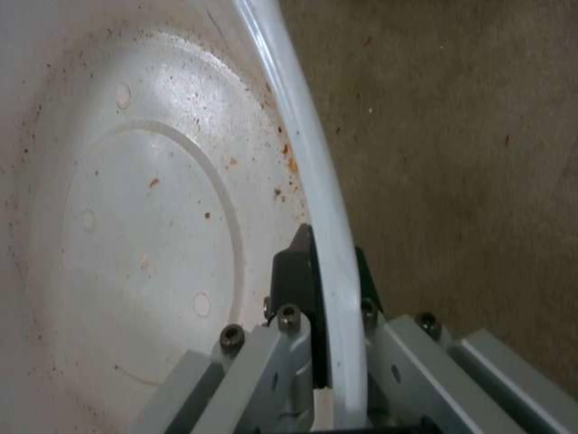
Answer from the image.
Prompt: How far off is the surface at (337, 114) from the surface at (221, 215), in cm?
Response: 62.9cm.

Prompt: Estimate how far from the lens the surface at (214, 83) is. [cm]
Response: 16.2cm.

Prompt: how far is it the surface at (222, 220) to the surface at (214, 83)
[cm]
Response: 5.8cm.

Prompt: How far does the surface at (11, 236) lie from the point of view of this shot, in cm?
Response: 17.0cm.

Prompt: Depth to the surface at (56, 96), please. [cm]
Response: 16.5cm.

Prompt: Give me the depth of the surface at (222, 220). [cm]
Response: 17.0cm.

